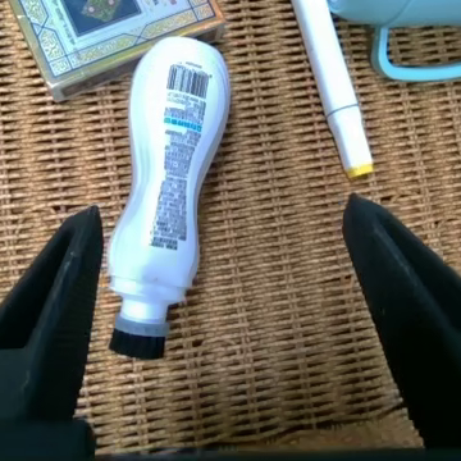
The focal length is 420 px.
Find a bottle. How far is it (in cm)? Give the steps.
Location: (165, 179)
Edges: (136, 358), (190, 37)
Size in the image = √((190 - 136)² + (358 - 37)²) = 326 px
Actual size ≈ 15.2 cm
Distance from the camera = focal length · actual size / size in the image = 420 · 15.2 / 326 = 19.6 cm
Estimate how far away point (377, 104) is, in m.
0.24
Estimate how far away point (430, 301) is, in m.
0.08
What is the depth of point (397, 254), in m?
0.09
